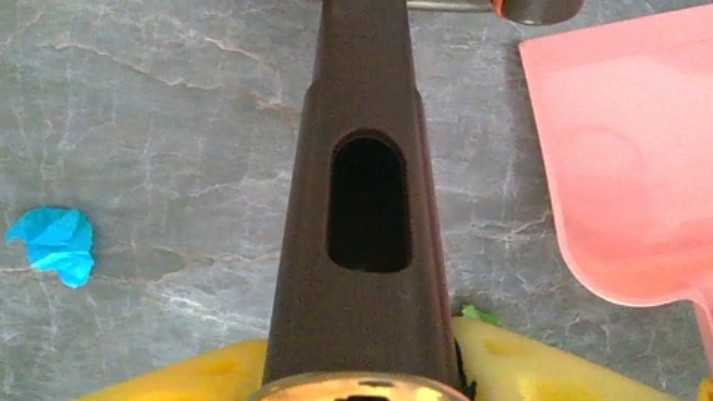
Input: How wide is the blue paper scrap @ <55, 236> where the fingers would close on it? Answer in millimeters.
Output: 37 millimeters
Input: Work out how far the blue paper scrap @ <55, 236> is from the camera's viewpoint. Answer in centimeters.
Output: 25.0 centimeters
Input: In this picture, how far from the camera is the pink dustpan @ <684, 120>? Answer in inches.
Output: 11.0 inches
